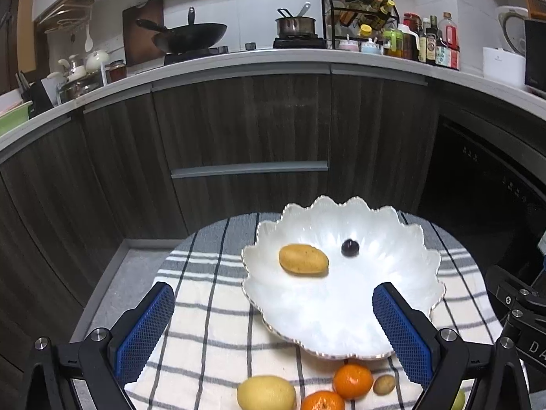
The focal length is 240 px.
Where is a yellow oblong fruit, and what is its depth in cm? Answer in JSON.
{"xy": [304, 260], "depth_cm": 34.9}
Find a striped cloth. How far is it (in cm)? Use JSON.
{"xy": [206, 302], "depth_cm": 33.7}
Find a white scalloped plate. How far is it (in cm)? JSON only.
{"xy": [355, 302], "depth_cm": 31.6}
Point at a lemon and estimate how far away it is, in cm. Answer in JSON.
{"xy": [266, 398], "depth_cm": 18.3}
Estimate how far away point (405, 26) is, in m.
0.707
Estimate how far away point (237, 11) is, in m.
0.901
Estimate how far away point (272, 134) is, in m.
0.769
